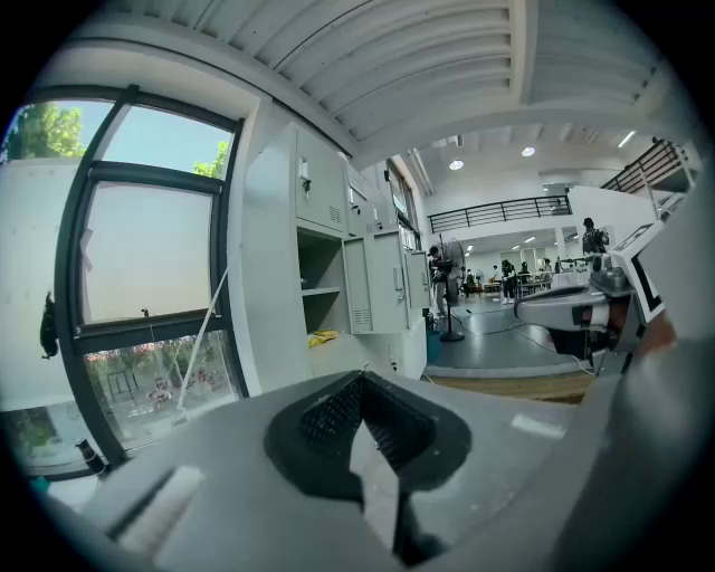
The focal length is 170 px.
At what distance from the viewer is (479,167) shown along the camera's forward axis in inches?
142.60

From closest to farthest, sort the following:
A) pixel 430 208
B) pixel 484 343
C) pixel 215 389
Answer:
1. pixel 215 389
2. pixel 484 343
3. pixel 430 208

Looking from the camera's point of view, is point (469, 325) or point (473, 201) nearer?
point (469, 325)

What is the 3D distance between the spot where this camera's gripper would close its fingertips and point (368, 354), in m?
0.738

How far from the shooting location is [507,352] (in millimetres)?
1417

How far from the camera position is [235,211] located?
0.770 meters

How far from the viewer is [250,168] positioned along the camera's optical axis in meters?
0.665

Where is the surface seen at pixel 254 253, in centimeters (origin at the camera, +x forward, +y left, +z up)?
(62.2, 43.3, 14.8)

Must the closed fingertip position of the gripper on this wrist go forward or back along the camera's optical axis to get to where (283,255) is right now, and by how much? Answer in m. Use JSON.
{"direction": "forward", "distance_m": 0.393}

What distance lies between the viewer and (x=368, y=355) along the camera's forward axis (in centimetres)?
79.4

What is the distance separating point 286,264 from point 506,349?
89.74 inches

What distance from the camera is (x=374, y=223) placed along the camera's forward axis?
0.987 metres

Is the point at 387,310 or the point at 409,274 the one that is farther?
the point at 409,274

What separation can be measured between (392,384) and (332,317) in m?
0.729

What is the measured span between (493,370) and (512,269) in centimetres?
366.2

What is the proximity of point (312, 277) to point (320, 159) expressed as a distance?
0.561 meters

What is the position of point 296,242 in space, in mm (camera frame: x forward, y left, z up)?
(504, 197, 145)

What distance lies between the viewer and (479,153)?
137.16 inches

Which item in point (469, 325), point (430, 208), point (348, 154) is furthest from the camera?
point (430, 208)

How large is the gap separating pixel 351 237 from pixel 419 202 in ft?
16.079

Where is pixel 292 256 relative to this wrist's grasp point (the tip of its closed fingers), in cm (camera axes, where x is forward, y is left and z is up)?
(37.6, 21.1, 15.2)

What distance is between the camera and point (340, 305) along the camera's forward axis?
0.764 metres

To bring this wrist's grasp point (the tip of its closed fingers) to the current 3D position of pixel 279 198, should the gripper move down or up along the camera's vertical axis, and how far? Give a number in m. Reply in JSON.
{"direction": "up", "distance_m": 0.366}

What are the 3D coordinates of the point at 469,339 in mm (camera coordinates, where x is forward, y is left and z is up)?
(2046, -1535, -699)

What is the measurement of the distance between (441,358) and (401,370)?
83.3 centimetres

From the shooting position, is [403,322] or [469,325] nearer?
[403,322]

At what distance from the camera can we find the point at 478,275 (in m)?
4.239
